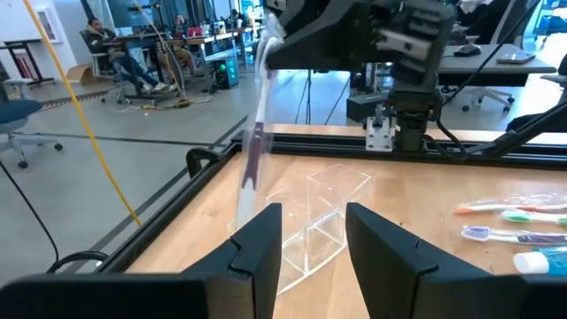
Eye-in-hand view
**Which direction in the camera image, right or left, would you advise sending the gripper so it ends up farther from the blue toothpaste tube at [544, 260]?**
left

**Suppose a fan blew on the blue toothpaste tube at [544, 260] from the side that faces the centre of the picture. Which way would it get pushed, left or right?**
right

